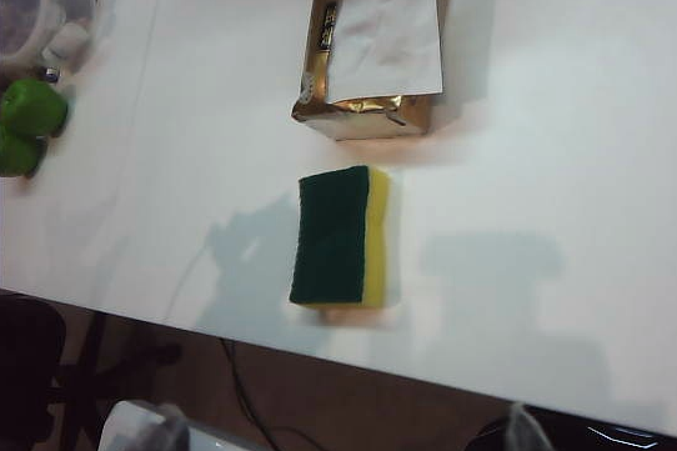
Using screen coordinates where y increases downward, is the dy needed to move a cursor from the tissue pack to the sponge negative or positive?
positive

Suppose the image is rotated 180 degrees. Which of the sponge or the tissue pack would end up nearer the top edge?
the sponge

